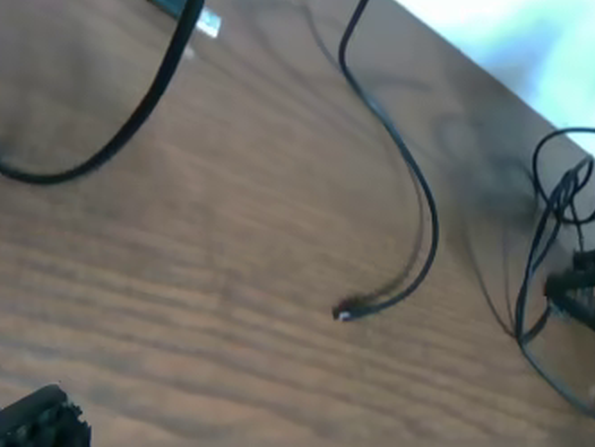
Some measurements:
**Question:** Under 22 centimeters from the camera, the spot at pixel (543, 333)? True or false?
**Answer:** False.

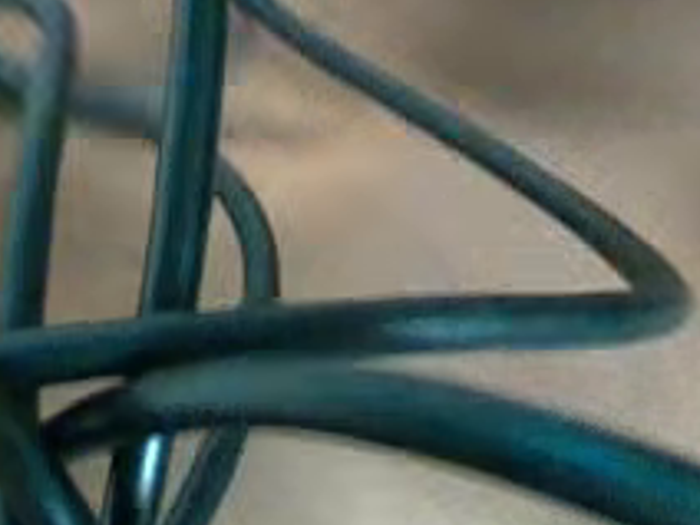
**Question:** Under 10 centimeters from the camera, the spot at pixel (236, 146)? True or false?
**Answer:** False.

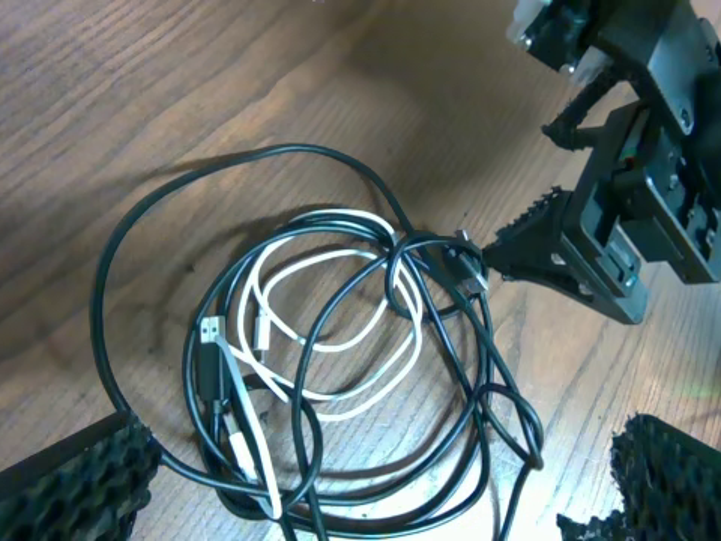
**Question:** Under 11 centimeters from the camera, the spot at pixel (211, 436)? True or false?
**Answer:** False.

